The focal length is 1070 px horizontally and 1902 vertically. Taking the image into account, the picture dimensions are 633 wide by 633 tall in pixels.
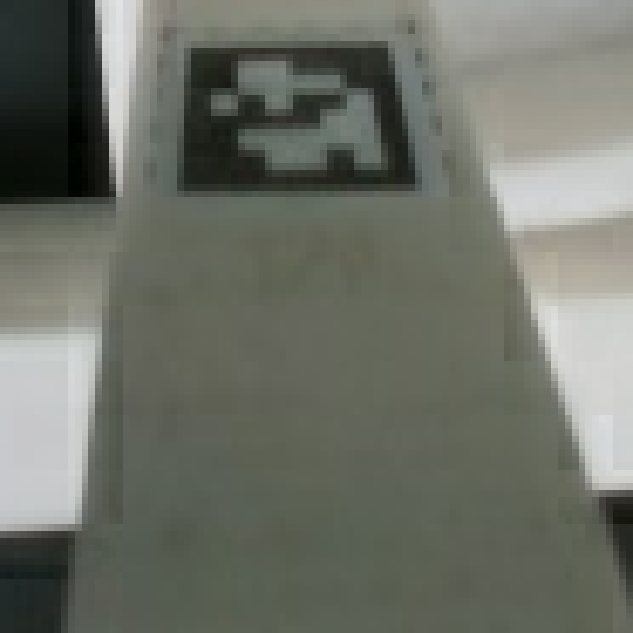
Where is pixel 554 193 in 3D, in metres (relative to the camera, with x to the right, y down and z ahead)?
(0.036, -0.011, 0.167)

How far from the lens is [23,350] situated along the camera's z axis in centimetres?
16.4

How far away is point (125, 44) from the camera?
0.16 metres

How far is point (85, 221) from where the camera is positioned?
0.18 metres

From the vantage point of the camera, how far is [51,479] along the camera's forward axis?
0.556 ft

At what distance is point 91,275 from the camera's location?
17.2 cm

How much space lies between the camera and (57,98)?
18.6 centimetres

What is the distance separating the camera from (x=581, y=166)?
0.544ft

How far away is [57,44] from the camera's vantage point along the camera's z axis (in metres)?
0.18

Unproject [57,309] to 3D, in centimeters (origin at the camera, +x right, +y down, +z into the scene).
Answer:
(-4.1, -0.1, 16.6)

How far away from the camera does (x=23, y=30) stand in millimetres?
182
